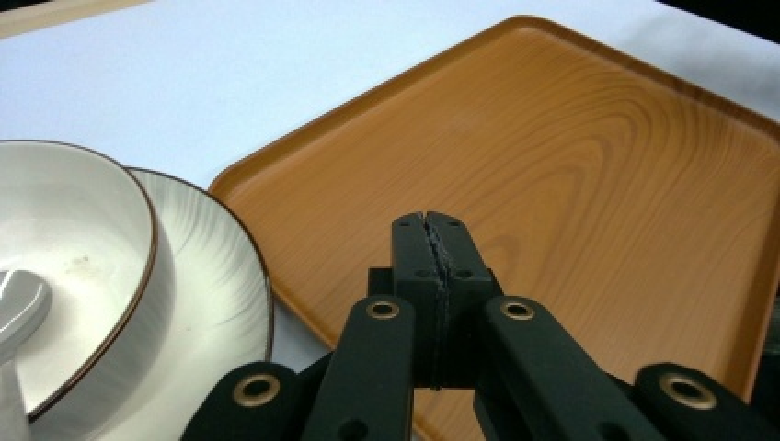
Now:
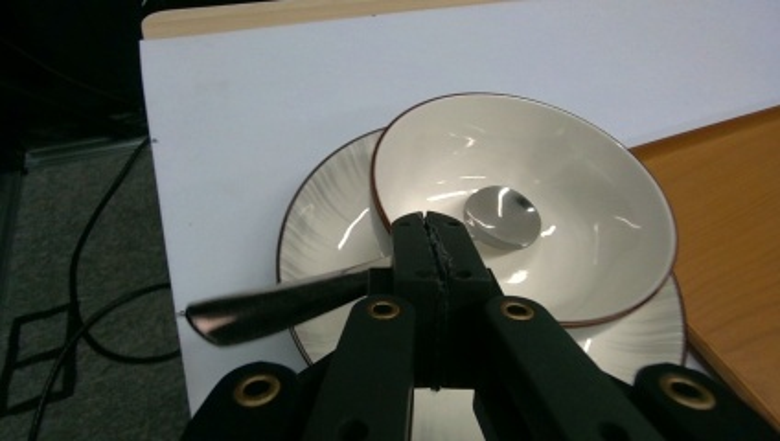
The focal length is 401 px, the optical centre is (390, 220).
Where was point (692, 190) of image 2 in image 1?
[363, 160]
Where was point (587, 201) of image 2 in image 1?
[134, 242]
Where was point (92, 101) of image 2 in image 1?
out of view
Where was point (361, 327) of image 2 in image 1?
on the gripper
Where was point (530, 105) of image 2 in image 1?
[19, 147]
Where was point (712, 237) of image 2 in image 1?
[376, 208]
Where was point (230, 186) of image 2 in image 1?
out of view
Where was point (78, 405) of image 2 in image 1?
out of view
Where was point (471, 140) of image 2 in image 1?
out of view
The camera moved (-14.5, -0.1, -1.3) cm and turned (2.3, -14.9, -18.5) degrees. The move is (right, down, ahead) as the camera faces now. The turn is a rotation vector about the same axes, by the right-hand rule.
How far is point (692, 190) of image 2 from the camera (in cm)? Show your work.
Match in image 1: (363, 160)
Lens distortion: small
With the camera's turn undone = (363, 160) rotated by (-2.3, 14.9, 18.5) degrees = (485, 186)
Shift in x = 485 - 692 = -207 px
Pixels from centre = 485 - 390 = 95 px
Depth = (focal length * move right - pixels from centre * move ahead) / shift = (401 * (-14.5) - 95 * (-1.3)) / (-207) = (-5814.5 - (-123.5)) / (-207) = -5691 / (-207) = 27.5 cm
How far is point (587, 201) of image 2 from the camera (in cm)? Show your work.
Match in image 1: (134, 242)
Lens distortion: small
With the camera's turn undone = (134, 242) rotated by (-2.3, 14.9, 18.5) degrees = (264, 197)
Shift in x = 264 - 587 = -323 px
Pixels from centre = 264 - 390 = -126 px
Depth = (focal length * move right - pixels from centre * move ahead) / shift = (401 * (-14.5) - (-126) * (-1.3)) / (-323) = (-5814.5 - 163.8) / (-323) = -5978.3 / (-323) = 18.5 cm
